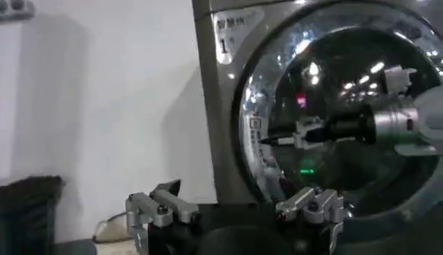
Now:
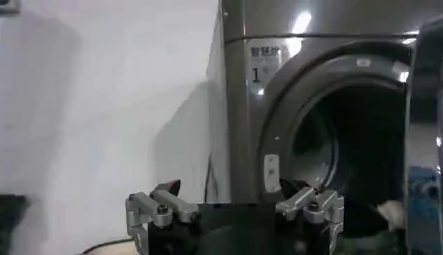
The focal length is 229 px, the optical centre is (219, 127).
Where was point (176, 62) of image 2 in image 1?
[176, 44]
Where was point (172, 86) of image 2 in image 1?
[175, 69]
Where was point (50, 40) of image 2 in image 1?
[63, 37]
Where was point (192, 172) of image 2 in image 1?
[201, 148]
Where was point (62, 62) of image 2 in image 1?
[75, 57]
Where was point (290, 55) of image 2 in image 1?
[254, 24]
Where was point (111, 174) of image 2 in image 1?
[129, 155]
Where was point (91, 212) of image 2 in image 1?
[115, 188]
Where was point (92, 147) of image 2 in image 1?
[110, 131]
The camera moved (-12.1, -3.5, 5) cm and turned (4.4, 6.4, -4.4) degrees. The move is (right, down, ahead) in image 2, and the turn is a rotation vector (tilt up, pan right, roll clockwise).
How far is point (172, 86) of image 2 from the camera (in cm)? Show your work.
In image 1: (175, 69)
Lens distortion: small
With the camera's turn undone = (175, 69) rotated by (-4.4, -6.4, 4.4) degrees = (153, 82)
Shift in x = 153 - 172 = -19 px
Pixels from centre = 153 - 219 = -66 px
Depth = (focal length * move right - pixels from centre * move ahead) / shift = (229 * (-12.1) - (-66) * 5) / (-19) = (-2770.9 - (-330)) / (-19) = -2440.9 / (-19) = 128.5 cm
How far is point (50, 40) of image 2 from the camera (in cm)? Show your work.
In image 1: (63, 37)
Lens distortion: small
With the camera's turn undone = (63, 37) rotated by (-4.4, -6.4, 4.4) degrees = (35, 37)
Shift in x = 35 - 50 = -15 px
Pixels from centre = 35 - 219 = -184 px
Depth = (focal length * move right - pixels from centre * move ahead) / shift = (229 * (-12.1) - (-184) * 5) / (-15) = (-2770.9 - (-920)) / (-15) = -1850.9 / (-15) = 123.4 cm
